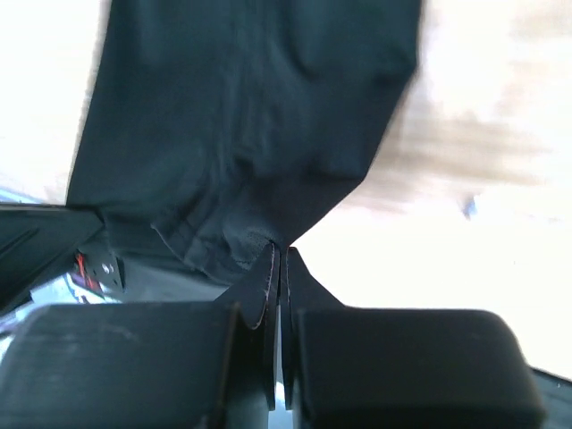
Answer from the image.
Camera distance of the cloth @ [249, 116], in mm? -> 228 millimetres.
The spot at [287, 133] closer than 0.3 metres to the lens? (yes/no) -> Yes.
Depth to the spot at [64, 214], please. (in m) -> 0.212 metres.
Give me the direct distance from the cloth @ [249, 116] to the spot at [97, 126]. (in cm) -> 11.9 centimetres.
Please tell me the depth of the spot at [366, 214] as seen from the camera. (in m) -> 0.224 metres.
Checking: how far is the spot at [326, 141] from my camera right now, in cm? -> 21.5 centimetres.
